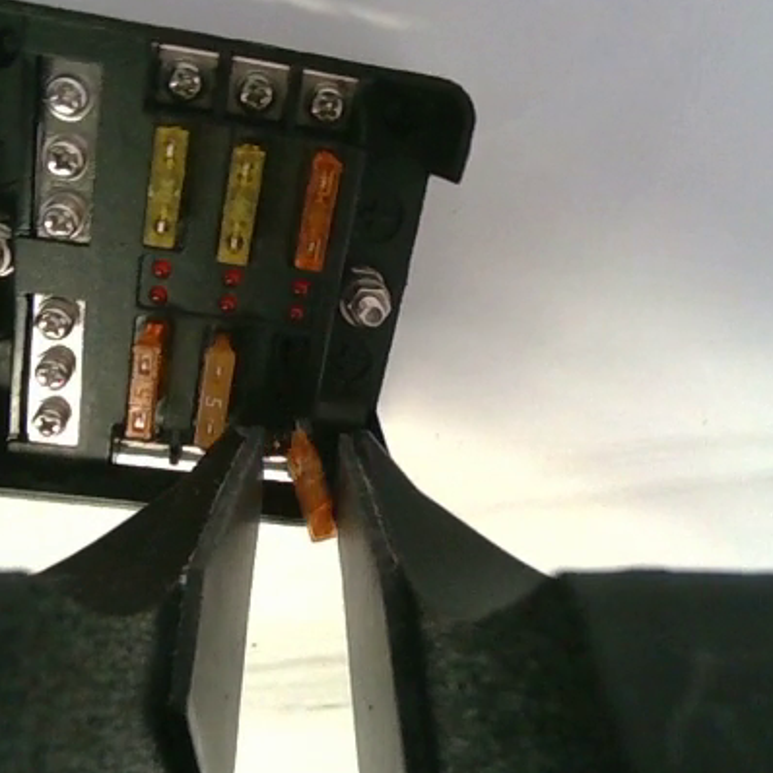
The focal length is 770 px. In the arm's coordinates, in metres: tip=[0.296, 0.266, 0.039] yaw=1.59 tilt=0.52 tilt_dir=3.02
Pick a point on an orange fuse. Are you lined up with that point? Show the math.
Orange fuse: at (313, 494)
Spot straight below the gripper: (283, 444)
Gap right in the image ≈ 0.006 m
Gap up in the image ≈ -0.008 m
Image right, in the arm's axes = (cos(yaw), sin(yaw)) = (cos(1.59), sin(1.59)) = (-0.019, 1.000)
Image up, in the arm's axes = (-sin(yaw), cos(yaw)) = (-1.000, -0.019)
Move = gap right · image right + gap up · image up = 0.006 · (-0.019, 1.000) + (-0.008) · (-1.000, -0.019) = (0.008, 0.006) m
Target = tip + move = (0.296, 0.266) + (0.008, 0.006) = (0.304, 0.272) m
Distance to move = √(0.008² + 0.006²) = 0.010 m
Lined up (within 0.02 m)? 0.010 < 0.02, so yes
